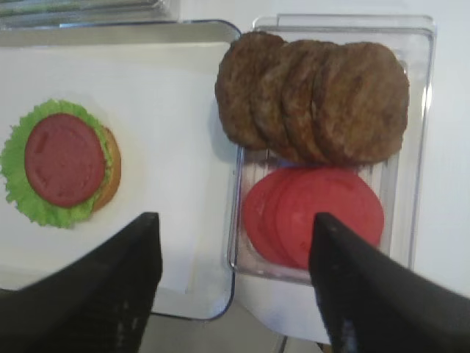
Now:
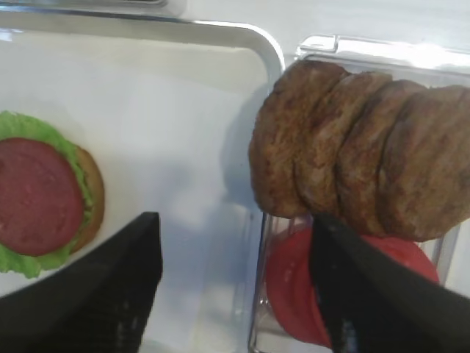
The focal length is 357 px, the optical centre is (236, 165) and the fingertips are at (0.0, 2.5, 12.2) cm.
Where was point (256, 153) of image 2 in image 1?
[219, 89]
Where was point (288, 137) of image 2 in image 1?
[242, 79]
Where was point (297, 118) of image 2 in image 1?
[248, 66]
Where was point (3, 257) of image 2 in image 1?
[42, 212]
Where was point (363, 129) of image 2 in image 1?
[296, 72]
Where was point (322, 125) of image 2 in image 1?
[266, 71]
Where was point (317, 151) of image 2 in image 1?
[263, 88]
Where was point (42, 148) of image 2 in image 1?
[76, 121]
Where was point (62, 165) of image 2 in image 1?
[89, 134]
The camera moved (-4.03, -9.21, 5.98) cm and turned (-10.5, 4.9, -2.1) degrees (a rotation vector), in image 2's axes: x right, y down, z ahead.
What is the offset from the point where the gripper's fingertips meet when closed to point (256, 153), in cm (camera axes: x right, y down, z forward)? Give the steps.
Match in image 1: (219, 89)
Lens distortion: small
Without the rotation = (219, 89) rotated by (10.5, -4.9, 2.1) degrees = (190, 15)
Shift in y = 15 - 153 = -138 px
Pixels from centre = 15 - 165 = -150 px
Depth = (focal length × move down - pixels from centre × move ahead) / shift = (357 × (-9.21) - (-150) × 5.98) / (-138) = (-3287.97 - (-897)) / (-138) = -2390.97 / (-138) = 17.3 cm
Right of the camera = (x - centre x) × depth / focal length = (256 - 236) × 17.3 / 357 = 1.0 cm
Down from the camera = (y - centre y) × depth / focal length = (153 - 165) × 17.3 / 357 = -0.6 cm
From the fingertips = (right, down, depth) - fingertips = (1.0, -0.6, 17.3) - (0.0, 2.5, 12.2) = (1.0, -3.1, 5.1) cm
Would closing now pinch that exact spot? no
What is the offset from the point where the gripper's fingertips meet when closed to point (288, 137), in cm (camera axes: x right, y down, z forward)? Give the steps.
Match in image 1: (242, 79)
Lens distortion: small
Without the rotation = (242, 79) rotated by (10.5, -4.9, 2.1) degrees = (215, 5)
Shift in y = 5 - 137 = -132 px
Pixels from centre = 5 - 165 = -160 px
Depth = (focal length × move down - pixels from centre × move ahead) / shift = (357 × (-9.21) - (-160) × 5.98) / (-132) = (-3287.97 - (-956.8)) / (-132) = -2331.17 / (-132) = 17.7 cm
Right of the camera = (x - centre x) × depth / focal length = (288 - 236) × 17.7 / 357 = 2.6 cm
Down from the camera = (y - centre y) × depth / focal length = (137 - 165) × 17.7 / 357 = -1.4 cm
From the fingertips = (right, down, depth) - fingertips = (2.6, -1.4, 17.7) - (0.0, 2.5, 12.2) = (2.6, -3.9, 5.5) cm
Would closing now pinch that exact spot? no
